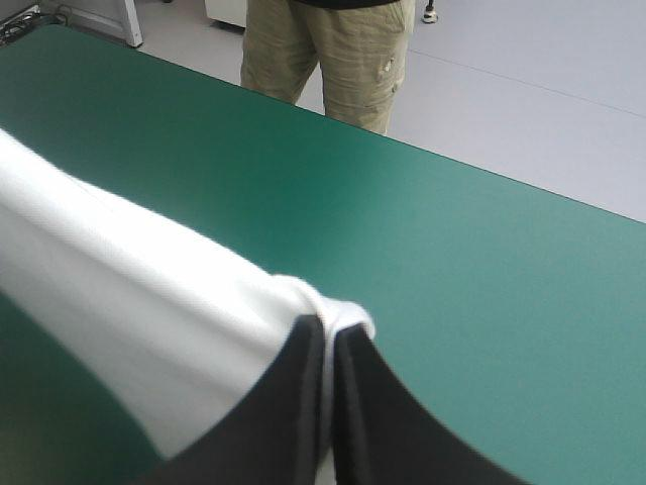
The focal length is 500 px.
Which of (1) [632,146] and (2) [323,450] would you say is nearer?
(2) [323,450]

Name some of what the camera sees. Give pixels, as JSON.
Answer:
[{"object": "T-shirt", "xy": [122, 293]}]

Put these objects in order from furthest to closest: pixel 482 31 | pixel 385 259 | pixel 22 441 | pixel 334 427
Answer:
pixel 482 31
pixel 385 259
pixel 22 441
pixel 334 427

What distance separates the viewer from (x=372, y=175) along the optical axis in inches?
29.40

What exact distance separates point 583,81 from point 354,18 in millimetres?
1679

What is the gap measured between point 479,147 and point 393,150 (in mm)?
1243

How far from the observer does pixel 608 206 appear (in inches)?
68.28

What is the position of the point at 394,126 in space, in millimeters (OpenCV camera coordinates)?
(286, -366, 1981)

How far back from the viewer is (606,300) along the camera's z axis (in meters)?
0.618

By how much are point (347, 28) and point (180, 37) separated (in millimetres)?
1762

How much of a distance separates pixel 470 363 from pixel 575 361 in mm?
119

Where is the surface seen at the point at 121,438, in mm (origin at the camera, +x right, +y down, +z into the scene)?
(-195, 213, 489)

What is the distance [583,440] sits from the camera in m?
0.508

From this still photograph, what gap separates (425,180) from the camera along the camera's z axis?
2.441 ft

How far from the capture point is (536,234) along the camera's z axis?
68.4 centimetres

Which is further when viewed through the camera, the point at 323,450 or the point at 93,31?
the point at 93,31

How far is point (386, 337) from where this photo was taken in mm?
573

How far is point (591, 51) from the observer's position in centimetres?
236.0
